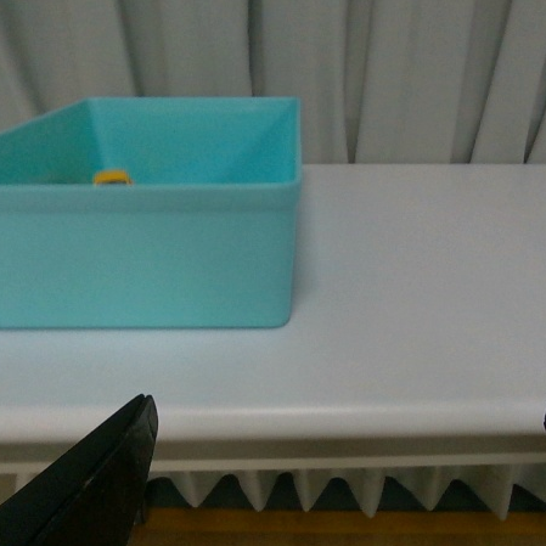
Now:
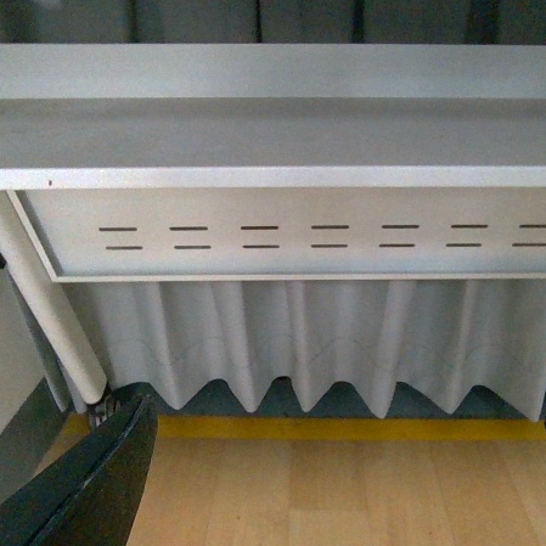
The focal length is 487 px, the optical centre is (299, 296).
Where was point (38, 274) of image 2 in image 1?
hidden
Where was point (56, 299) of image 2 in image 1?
hidden
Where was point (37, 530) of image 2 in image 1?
on the gripper
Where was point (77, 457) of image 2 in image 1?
on the gripper
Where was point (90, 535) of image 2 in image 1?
on the gripper
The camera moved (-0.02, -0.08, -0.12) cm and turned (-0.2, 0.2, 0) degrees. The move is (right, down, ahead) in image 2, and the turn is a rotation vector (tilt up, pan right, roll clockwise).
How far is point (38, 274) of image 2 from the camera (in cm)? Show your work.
Match in image 1: hidden, so can't triangulate
Depth ≈ 59.9 cm
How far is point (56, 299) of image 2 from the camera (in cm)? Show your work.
Match in image 1: hidden, so can't triangulate
Depth ≈ 64.1 cm
